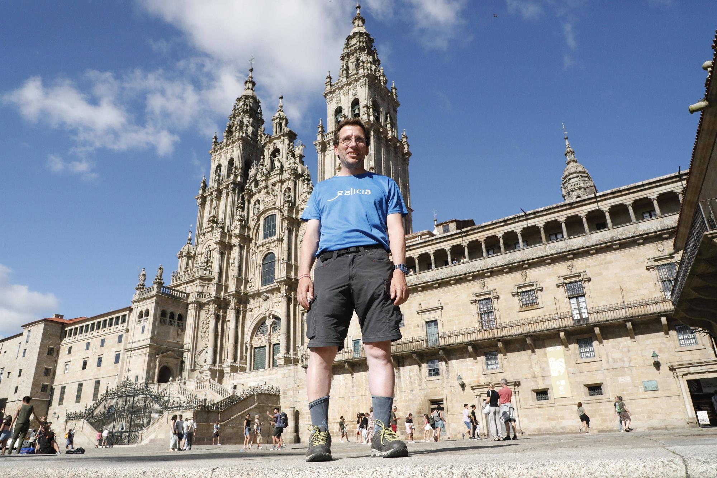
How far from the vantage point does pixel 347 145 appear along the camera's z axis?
14.7ft

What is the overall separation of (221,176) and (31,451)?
39.8 metres

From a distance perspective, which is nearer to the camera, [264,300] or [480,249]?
[480,249]

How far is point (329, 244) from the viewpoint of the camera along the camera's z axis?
412cm

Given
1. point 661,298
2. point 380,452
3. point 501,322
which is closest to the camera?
point 380,452

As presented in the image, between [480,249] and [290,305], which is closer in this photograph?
[480,249]

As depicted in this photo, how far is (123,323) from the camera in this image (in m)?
43.2

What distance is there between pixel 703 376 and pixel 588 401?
4.47 meters

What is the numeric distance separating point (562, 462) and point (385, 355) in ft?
6.56

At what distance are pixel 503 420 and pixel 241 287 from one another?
3483cm

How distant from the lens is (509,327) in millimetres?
23594

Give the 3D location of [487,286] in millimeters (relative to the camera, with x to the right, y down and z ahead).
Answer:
(7084, 2601, 25859)

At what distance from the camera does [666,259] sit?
851 inches

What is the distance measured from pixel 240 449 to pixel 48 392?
37204 millimetres

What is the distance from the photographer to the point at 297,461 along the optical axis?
2.75 metres

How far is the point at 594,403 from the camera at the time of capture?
20.7 metres

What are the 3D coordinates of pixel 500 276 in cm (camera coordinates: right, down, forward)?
(773, 205, 2559)

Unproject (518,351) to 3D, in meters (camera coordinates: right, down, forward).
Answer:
(7.94, 5.56, 23.33)

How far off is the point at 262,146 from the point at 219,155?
200 inches

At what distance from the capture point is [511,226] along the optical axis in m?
26.8

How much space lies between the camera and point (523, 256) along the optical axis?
83.9 ft

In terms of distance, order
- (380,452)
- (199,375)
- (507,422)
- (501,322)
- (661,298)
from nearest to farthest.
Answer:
(380,452), (507,422), (661,298), (501,322), (199,375)

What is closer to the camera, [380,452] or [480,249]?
[380,452]
